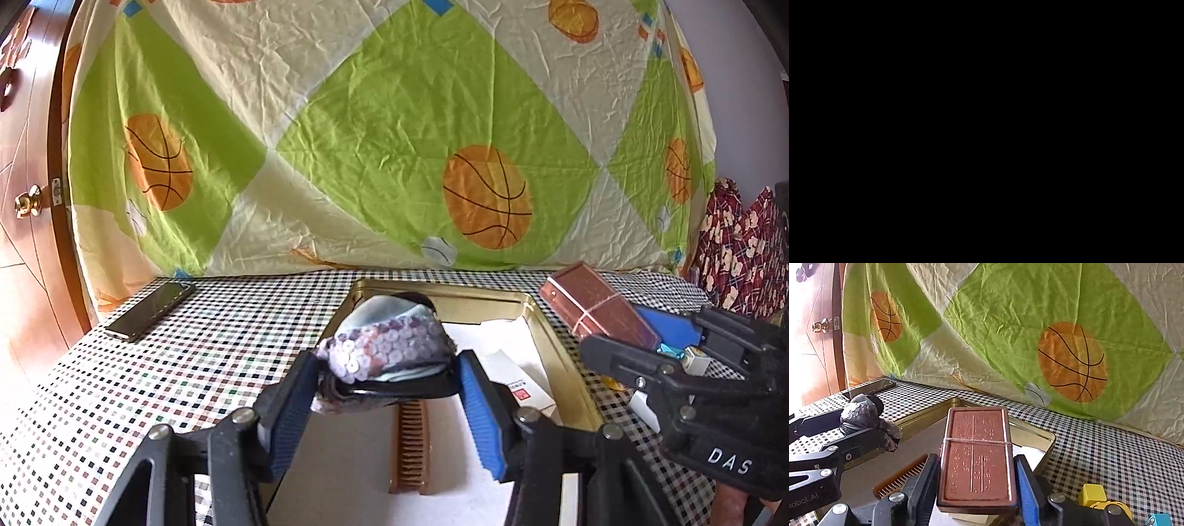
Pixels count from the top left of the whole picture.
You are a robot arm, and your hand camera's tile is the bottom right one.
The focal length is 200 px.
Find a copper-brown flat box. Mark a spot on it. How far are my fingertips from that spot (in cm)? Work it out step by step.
Where the fingertips would meet: at (977, 462), depth ≈ 12.9 cm
Copper-brown flat box: at (978, 456), depth ≈ 11.3 cm
Ahead = object depth - fingertip depth = 11.3 - 12.9 = -1.6 cm
Right of the fingertips ≈ 0.0 cm
Down from the fingertips ≈ -0.8 cm
Distance = √(ahead² + right² + down²) = √((-1.6)² + 0.0² + (-0.8)²) = 1.8 cm
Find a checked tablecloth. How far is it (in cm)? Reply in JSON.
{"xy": [1119, 453], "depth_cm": 29.7}
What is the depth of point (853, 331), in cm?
57.1
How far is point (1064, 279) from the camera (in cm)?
29.7
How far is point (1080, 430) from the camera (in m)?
0.372
